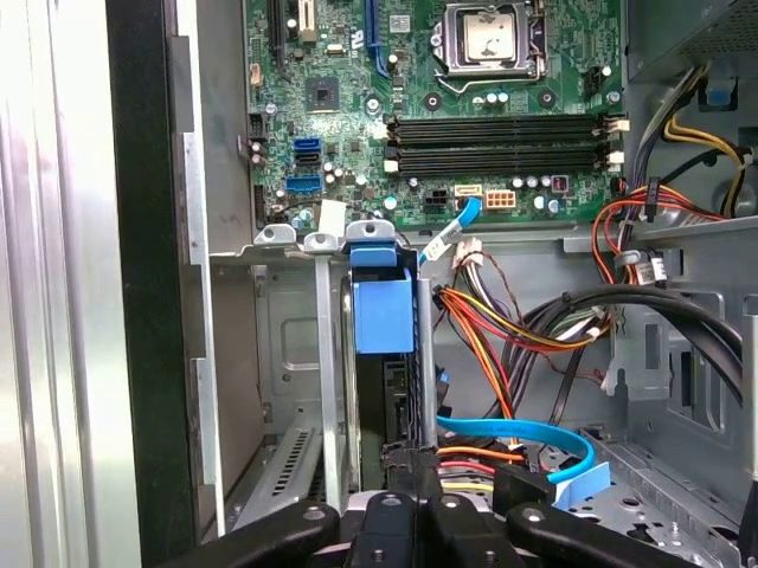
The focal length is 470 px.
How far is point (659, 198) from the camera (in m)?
0.28
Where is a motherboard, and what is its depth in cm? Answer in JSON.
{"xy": [396, 109], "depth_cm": 31.2}
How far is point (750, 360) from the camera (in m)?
0.17
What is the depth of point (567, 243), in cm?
32.2
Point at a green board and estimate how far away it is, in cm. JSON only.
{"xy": [583, 28], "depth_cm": 31.2}
